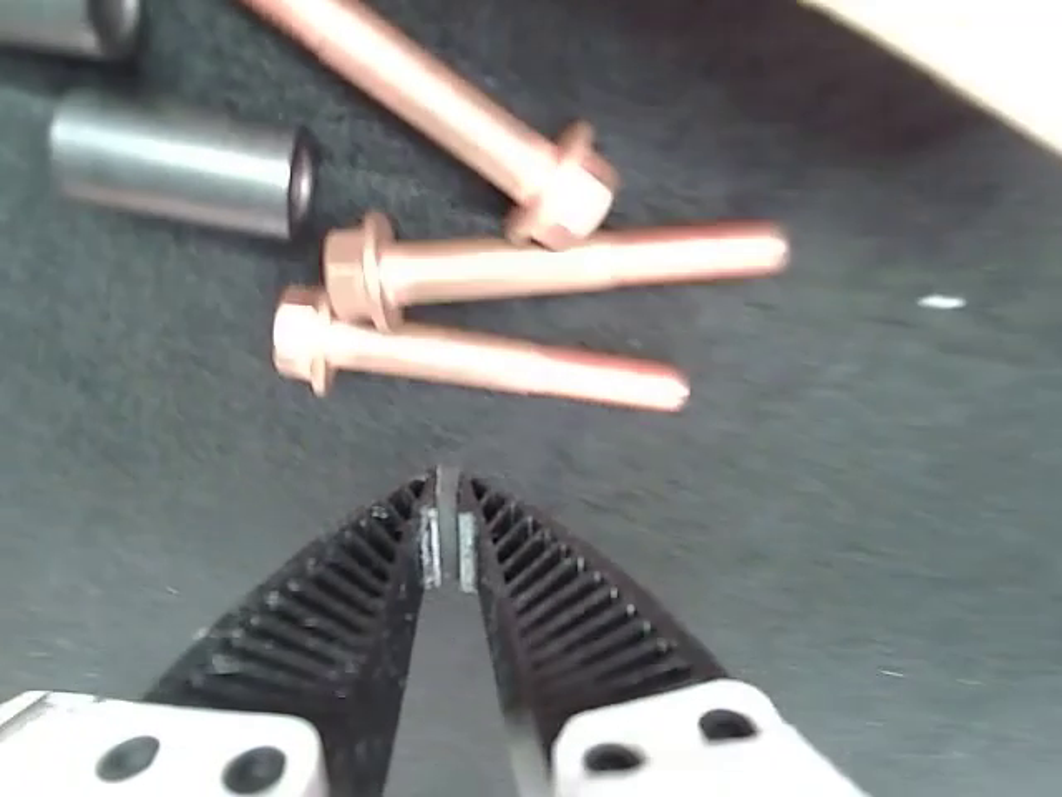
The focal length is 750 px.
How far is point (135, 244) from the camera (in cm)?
14.5
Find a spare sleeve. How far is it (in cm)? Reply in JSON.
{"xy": [173, 163], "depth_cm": 12.4}
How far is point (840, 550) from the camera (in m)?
0.167
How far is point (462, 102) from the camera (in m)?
0.112
